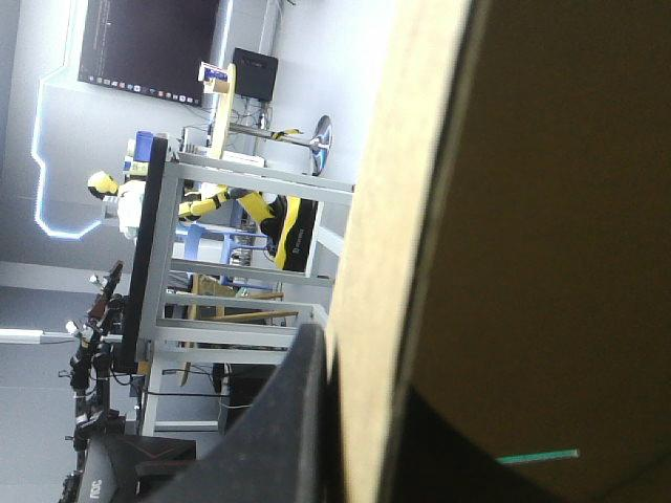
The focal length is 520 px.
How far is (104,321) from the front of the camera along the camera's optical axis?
2682 millimetres

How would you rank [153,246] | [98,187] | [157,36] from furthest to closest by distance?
[157,36] → [98,187] → [153,246]

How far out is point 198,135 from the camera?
6.19 metres

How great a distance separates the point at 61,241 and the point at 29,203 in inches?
21.01

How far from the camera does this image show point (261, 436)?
7.4cm

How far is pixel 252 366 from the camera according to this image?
2198mm

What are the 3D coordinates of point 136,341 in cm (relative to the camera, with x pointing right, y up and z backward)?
(-85.3, -50.8, -228.3)

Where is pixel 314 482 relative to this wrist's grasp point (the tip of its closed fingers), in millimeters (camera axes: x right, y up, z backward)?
(-4, 0, 57)

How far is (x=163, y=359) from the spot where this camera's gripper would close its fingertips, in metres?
2.47

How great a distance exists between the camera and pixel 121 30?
5.78 metres

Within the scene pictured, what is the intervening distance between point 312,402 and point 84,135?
21.554 ft

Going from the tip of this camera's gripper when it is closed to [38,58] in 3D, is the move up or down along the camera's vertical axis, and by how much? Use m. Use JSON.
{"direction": "up", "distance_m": 1.852}

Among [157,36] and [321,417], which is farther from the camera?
[157,36]

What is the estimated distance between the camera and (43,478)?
169.66 inches

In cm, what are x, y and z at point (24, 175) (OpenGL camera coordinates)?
(-343.6, 55.9, -586.2)

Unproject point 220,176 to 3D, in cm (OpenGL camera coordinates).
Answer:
(-44.5, 19.6, -207.7)

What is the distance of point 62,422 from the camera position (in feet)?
15.88

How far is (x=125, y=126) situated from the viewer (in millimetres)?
6015

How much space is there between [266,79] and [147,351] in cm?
434.5

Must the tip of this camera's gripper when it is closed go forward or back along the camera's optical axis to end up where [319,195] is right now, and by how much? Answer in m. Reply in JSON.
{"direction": "forward", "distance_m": 2.024}

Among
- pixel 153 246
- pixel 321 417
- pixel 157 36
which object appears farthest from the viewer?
pixel 157 36

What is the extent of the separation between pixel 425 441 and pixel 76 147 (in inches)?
260.32

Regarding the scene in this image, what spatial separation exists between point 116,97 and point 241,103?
1.39 metres

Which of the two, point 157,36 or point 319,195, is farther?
point 157,36

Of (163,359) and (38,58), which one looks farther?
(38,58)

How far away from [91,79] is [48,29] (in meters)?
0.66

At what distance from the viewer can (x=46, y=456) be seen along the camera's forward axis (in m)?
4.49
